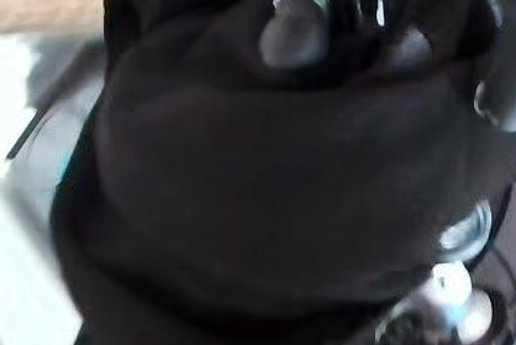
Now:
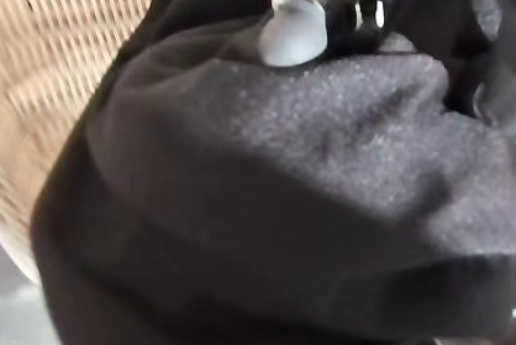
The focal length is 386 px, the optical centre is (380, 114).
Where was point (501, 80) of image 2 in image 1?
on the gripper
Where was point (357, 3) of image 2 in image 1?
moved
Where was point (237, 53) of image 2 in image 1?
on the gripper
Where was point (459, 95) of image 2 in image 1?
moved
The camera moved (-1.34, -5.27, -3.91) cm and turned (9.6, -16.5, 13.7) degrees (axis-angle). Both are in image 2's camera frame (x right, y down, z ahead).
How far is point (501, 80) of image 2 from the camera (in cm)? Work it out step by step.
Match in image 1: it moves with the camera, so can't triangulate
Depth by eye ≈ 8.6 cm
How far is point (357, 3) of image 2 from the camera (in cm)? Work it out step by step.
Match in image 1: it moved, so can't triangulate
Depth by eye ≈ 12.4 cm
